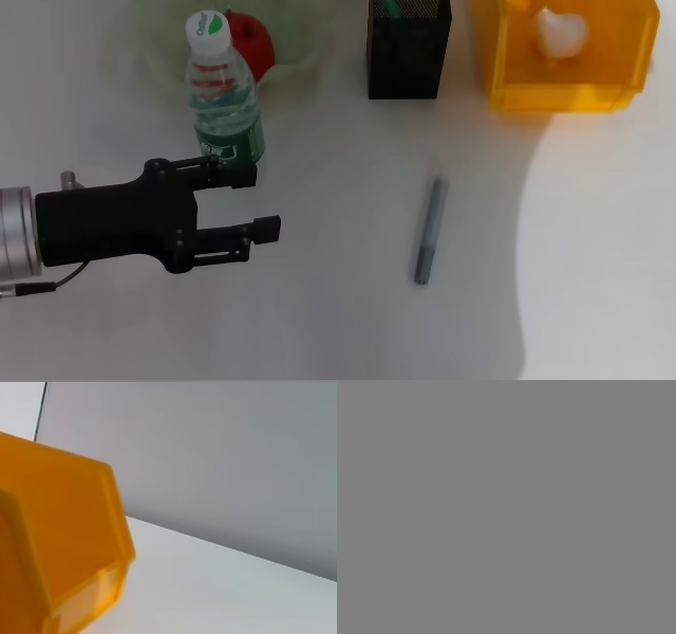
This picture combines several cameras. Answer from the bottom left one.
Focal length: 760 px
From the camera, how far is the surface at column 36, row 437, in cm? It's about 90.3 cm away.
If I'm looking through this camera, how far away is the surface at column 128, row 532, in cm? Looks like 55.2 cm.
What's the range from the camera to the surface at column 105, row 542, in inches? Approximately 21.6 in.
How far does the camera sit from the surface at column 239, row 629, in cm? 62.9 cm.
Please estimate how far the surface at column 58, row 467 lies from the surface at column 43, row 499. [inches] It's about 1.1 in.
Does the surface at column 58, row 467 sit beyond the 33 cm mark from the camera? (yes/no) Yes.
